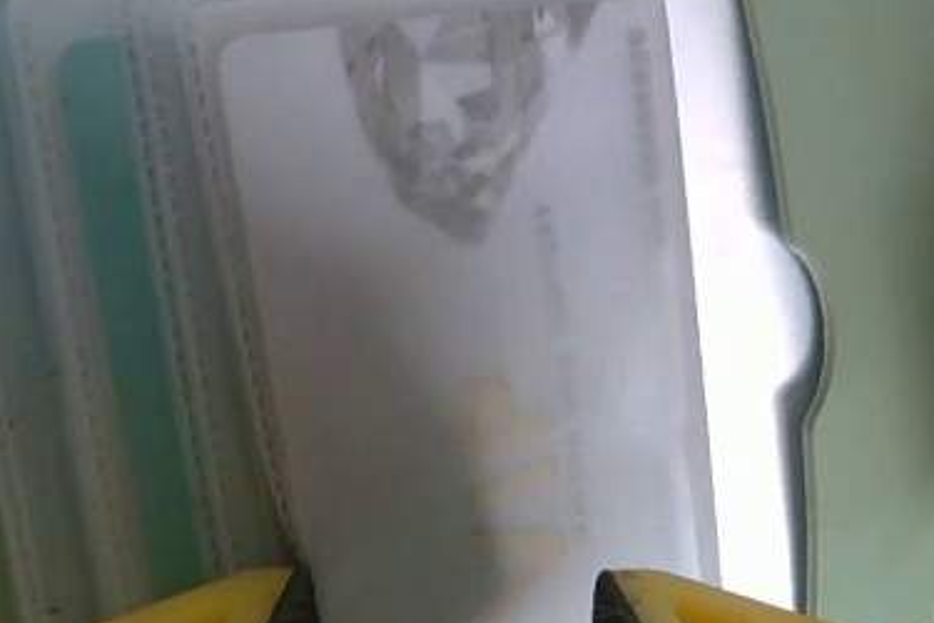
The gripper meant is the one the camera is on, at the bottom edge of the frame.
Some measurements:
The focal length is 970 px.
Query: Is the gripper currently to the right of the teal card located at x=133, y=332, so that it must move left? Answer yes or no.
Result: Yes
Query: How far should the hand move laterally to line up with the card holder located at x=892, y=158?
Result: That's 6.2cm right.
Query: Determine if the end effector, advanced 3.6cm along its pointing direction, would still be short of the card holder located at x=892, y=158. Answer yes or no.
Result: Yes
Query: how far forward along the approach axis is the teal card located at x=133, y=332 relative to the finger tips
Result: Still 1.2cm.
Query: How far ahead of the fingertips, along the approach axis, is the white card located at x=457, y=282?
Result: Something like 2.1cm.
